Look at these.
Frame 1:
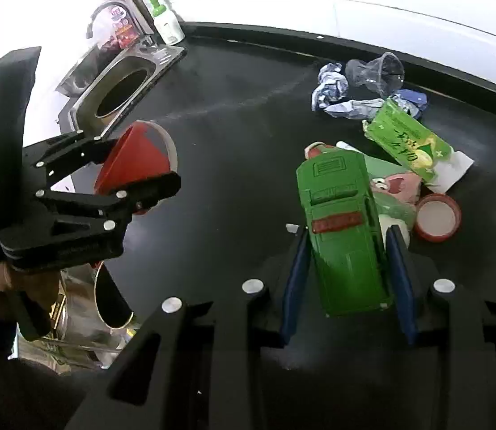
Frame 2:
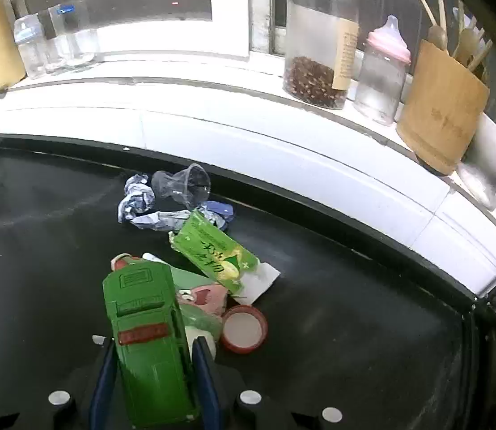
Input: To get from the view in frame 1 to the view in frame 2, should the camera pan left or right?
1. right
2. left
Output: 1
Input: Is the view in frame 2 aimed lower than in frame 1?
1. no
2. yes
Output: 1
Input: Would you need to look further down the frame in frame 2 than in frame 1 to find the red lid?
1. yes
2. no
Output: 1
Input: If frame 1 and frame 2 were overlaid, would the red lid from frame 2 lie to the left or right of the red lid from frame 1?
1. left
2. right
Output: 1
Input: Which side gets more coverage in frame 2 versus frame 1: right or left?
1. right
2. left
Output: 1
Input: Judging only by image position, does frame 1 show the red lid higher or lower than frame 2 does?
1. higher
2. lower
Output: 1
